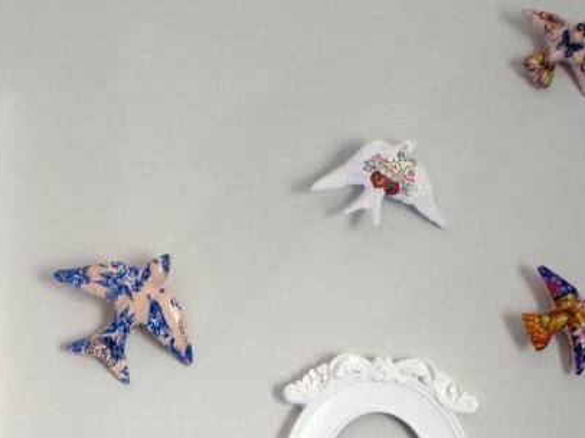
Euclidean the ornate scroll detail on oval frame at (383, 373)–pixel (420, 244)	0.5 feet.
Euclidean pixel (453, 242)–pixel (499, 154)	0.4 feet.
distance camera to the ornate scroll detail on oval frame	4.3 feet.
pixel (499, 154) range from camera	4.5 feet.
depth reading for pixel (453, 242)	4.4 feet.
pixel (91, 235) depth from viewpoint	4.4 feet.
